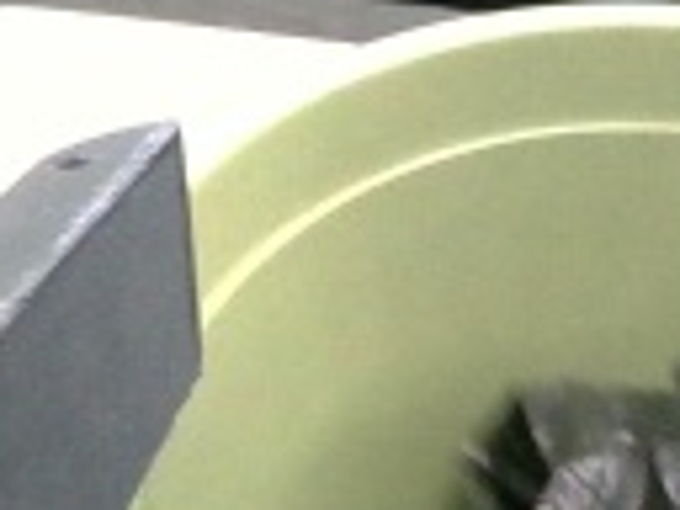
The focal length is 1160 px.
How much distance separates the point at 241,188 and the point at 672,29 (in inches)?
4.21

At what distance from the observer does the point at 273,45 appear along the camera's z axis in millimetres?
642

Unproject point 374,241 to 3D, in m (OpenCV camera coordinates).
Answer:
(0.009, -0.003, 0.274)

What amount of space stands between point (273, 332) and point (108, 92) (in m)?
0.385

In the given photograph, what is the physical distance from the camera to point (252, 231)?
0.252m

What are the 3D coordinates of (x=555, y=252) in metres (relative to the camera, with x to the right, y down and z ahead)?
(0.055, -0.001, 0.293)

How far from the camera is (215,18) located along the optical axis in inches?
64.36

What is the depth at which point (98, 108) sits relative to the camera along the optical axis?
1.996 ft

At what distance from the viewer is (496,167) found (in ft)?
0.918

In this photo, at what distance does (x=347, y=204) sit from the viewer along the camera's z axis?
267 mm

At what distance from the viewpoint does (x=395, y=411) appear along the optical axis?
29.7cm

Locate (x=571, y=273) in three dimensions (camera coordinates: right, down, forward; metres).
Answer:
(0.060, 0.005, 0.296)

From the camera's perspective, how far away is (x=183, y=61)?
637mm

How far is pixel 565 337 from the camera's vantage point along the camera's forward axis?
305 mm
